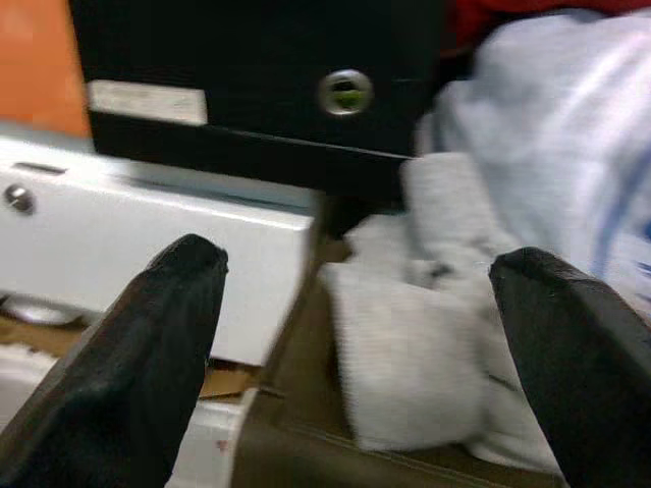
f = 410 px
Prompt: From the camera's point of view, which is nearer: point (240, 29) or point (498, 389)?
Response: Point (498, 389)

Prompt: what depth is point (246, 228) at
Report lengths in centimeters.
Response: Approximately 28.4cm

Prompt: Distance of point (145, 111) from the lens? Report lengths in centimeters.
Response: Approximately 24.3cm

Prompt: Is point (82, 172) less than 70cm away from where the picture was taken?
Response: Yes

